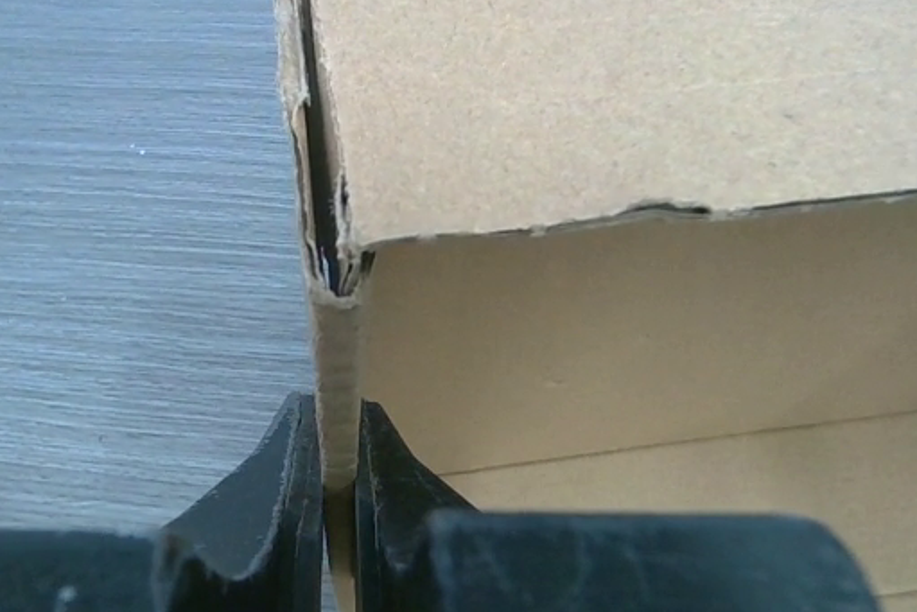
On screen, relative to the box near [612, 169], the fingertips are lower.
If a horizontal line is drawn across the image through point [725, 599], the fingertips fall above it.
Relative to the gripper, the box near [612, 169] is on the right.
